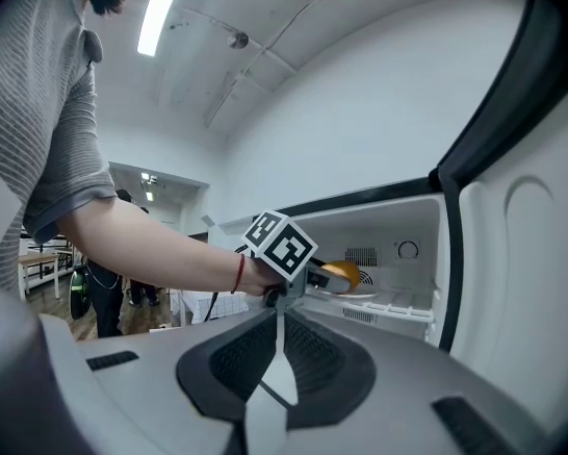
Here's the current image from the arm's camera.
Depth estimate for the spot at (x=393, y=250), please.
~0.340 metres

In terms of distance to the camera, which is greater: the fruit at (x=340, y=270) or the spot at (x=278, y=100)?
The spot at (x=278, y=100)

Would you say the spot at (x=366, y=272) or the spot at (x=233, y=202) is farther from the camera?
The spot at (x=233, y=202)

